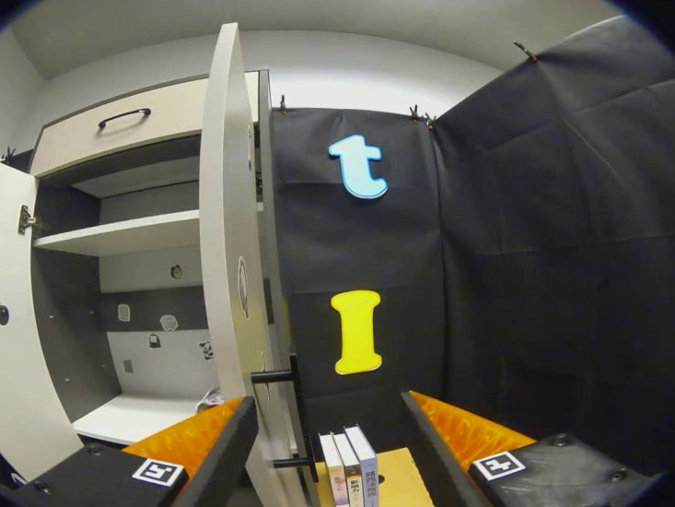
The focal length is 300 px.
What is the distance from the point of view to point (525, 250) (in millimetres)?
773

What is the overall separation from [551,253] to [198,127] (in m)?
0.911

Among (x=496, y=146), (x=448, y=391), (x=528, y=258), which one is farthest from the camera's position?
(x=448, y=391)

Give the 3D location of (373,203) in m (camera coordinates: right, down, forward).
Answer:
(0.134, -0.211, 1.074)

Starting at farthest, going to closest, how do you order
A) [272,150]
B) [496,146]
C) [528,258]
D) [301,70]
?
1. [301,70]
2. [496,146]
3. [528,258]
4. [272,150]

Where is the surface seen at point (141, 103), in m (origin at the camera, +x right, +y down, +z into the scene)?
(-0.368, -0.334, 0.405)

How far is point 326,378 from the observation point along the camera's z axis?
3.072 feet

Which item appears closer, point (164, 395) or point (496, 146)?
point (164, 395)

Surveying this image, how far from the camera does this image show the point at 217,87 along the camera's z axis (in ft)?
0.589

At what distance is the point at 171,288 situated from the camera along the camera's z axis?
0.661 m

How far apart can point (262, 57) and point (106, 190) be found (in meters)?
1.278

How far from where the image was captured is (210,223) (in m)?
0.165

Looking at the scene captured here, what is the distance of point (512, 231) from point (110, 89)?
1.995m

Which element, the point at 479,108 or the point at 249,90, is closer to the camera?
the point at 249,90

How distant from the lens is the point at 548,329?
0.666 metres

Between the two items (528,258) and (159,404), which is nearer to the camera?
(159,404)

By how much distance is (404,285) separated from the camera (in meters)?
1.056

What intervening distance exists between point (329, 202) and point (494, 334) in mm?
773

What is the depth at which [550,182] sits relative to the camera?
676 millimetres

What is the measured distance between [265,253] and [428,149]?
1059 mm

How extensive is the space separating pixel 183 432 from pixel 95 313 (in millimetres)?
747

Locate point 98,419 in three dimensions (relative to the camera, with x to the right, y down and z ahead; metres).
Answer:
(-0.525, 0.413, 0.388)

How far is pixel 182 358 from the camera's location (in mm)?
637
